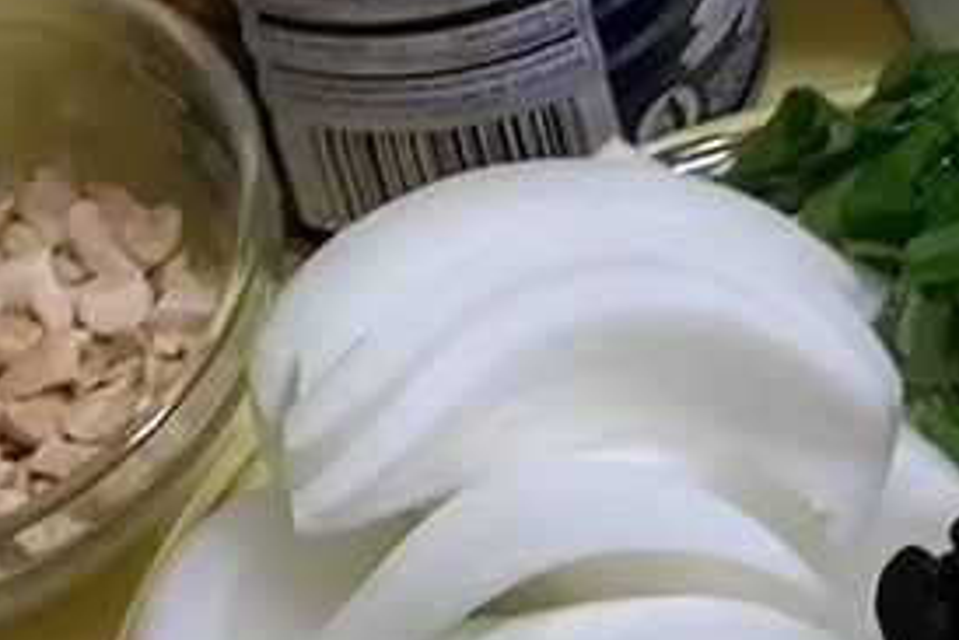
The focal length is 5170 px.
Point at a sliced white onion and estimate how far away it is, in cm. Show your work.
Position in the image: (628, 396)
Endpoints: (292, 473), (894, 368)
Apparent size = sqrt((894 - 292)^2 + (473 - 368)^2) = 611 px
Real size: about 7.7 cm
Distance = focal length * real size / apparent size = 5170 * 7.7 / 611 = 65.2 cm
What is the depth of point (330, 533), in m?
0.649
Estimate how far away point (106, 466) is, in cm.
69.1
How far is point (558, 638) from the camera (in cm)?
62.6
